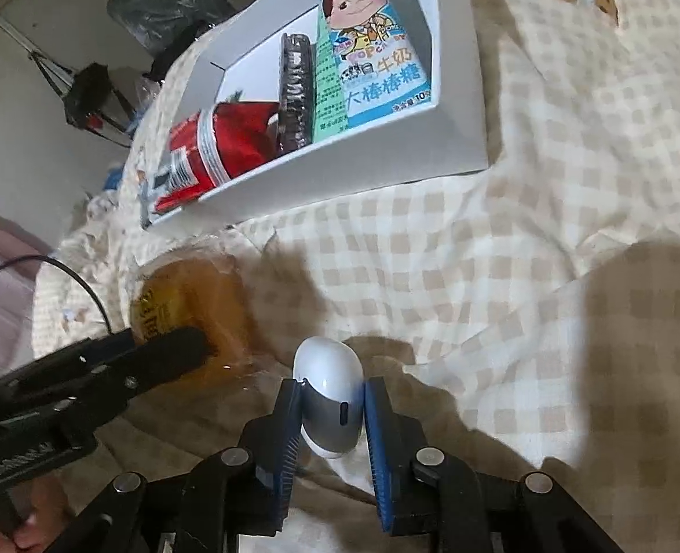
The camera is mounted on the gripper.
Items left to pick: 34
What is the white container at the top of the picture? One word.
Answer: Box
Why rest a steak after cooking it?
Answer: Resting lets the juices settle back into the meat, so less runs out when it is cut.
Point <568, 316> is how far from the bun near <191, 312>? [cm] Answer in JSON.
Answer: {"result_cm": 14.4}
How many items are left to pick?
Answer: 34 items
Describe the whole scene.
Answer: A black gripper holds a small, smooth white object above a beige and cream checked cloth. Behind it, an open white container holds several packaged items, including a red packet and a blue and white one. A brownish item in clear plastic wrapping lies on the cloth to the left, partly behind another black mechanical part.
